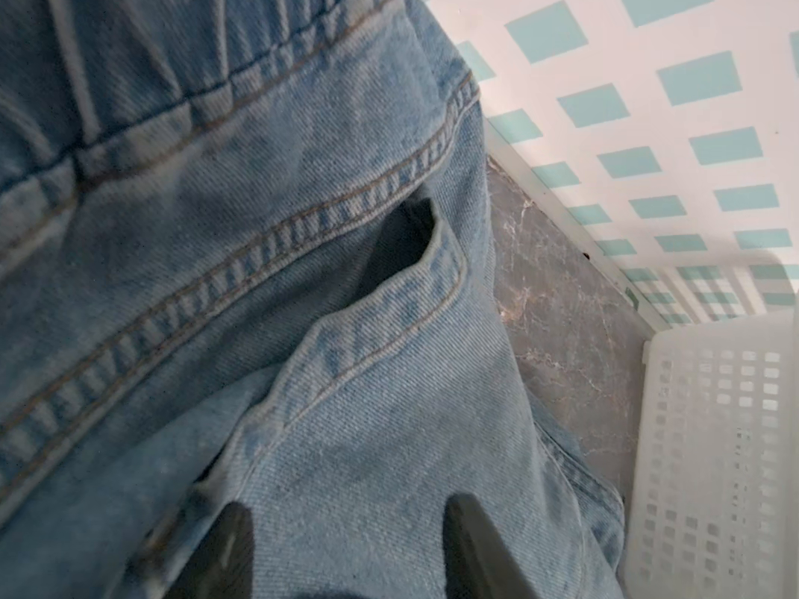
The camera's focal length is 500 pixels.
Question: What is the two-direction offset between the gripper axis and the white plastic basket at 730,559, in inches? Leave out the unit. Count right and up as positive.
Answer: [10.2, -9.3]

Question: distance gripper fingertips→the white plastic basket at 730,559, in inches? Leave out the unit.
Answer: 15.0

